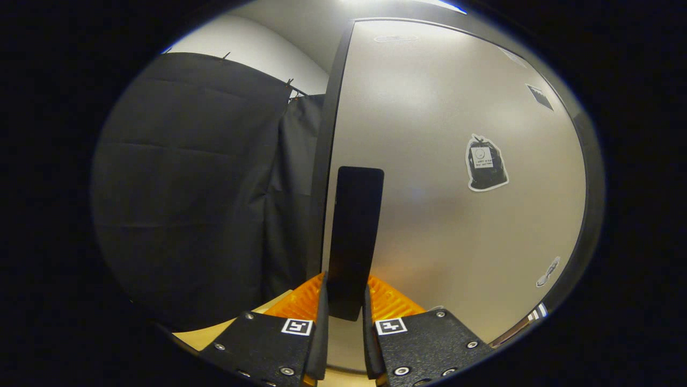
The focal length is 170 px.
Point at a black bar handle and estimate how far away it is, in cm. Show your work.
Location: (357, 226)
Edges: (331, 241), (374, 246)
Span in pixels = sqrt((374 - 331)**2 + (246 - 241)**2) = 43 px
True span ~ 3.2 cm
Depth = focal length * true span / span in pixels = 170 * 3.2 / 43 = 12.7 cm
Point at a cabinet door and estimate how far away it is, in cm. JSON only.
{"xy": [430, 215], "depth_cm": 13.7}
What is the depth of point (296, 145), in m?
0.909
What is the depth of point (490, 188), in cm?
11.5
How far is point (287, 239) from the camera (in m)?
0.824
